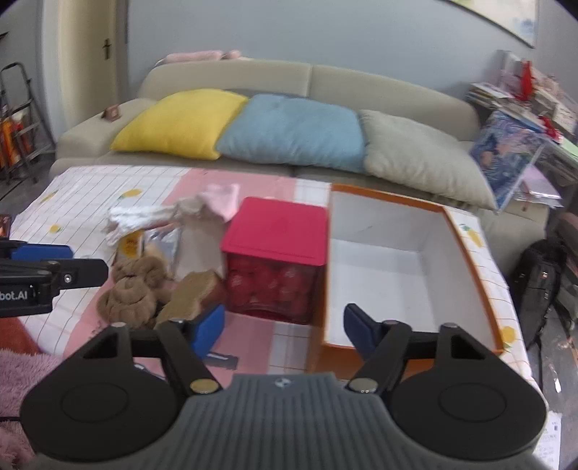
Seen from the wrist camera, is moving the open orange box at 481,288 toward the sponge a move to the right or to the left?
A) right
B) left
B

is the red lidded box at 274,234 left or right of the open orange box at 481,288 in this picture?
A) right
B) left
B

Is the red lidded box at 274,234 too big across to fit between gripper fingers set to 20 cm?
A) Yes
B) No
B

